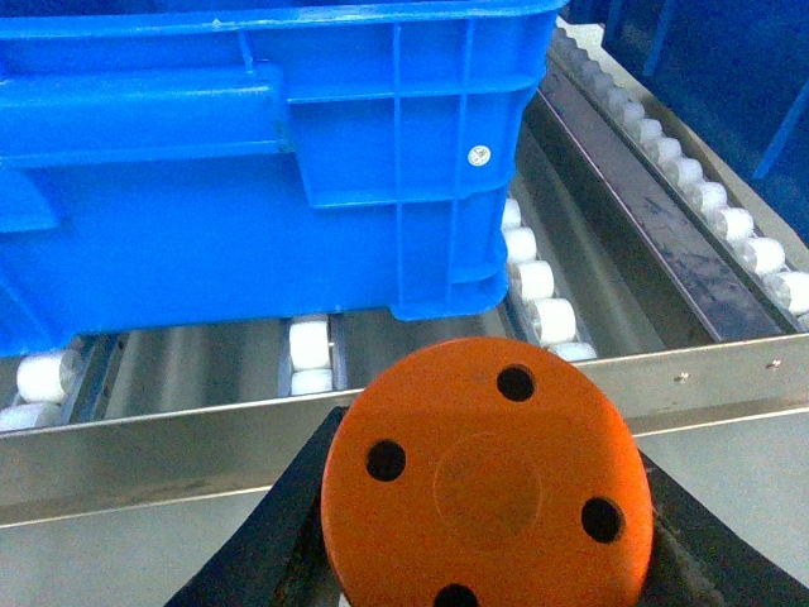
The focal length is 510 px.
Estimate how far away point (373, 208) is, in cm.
23.3
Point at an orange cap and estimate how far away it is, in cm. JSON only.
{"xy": [487, 487], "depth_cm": 6.6}
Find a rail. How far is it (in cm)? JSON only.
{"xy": [708, 380], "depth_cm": 28.3}
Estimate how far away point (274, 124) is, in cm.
18.2
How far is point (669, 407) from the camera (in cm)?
29.8
